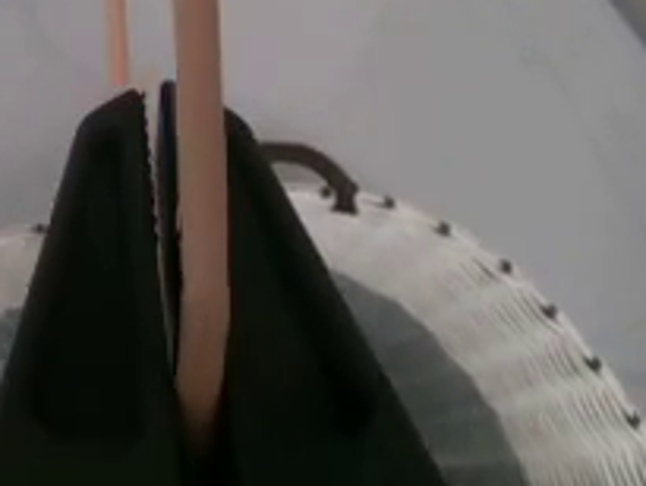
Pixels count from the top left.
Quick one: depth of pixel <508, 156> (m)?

1.24 meters.

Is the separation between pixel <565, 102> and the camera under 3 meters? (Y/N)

Y.

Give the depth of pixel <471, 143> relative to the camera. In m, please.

1.23 meters.

